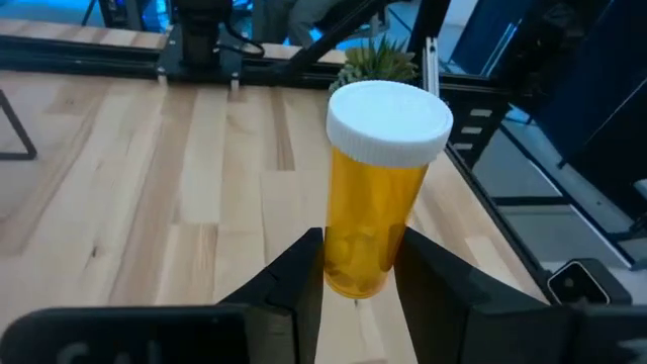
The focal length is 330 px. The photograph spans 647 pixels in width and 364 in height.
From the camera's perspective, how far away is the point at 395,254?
0.095 metres

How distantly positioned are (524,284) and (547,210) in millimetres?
1818

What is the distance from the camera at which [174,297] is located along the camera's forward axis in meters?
0.269

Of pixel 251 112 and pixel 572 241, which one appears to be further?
pixel 572 241

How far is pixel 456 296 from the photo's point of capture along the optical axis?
62 mm

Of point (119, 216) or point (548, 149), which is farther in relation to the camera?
point (548, 149)

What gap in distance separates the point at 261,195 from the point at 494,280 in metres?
0.322

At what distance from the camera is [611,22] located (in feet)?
6.480

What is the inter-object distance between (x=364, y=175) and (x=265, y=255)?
0.866ft

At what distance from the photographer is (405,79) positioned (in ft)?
1.592

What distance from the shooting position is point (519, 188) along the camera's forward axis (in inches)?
76.69

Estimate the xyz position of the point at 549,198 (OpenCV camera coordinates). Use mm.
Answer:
(1316, 80, 1919)

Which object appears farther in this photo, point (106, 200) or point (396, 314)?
point (106, 200)

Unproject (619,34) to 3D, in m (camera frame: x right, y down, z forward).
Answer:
(1.739, -0.894, 1.931)

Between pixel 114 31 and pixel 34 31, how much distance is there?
116 millimetres

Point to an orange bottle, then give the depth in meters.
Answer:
(379, 197), 0.072 meters

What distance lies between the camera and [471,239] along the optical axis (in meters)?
0.373

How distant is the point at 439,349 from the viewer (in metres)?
0.070
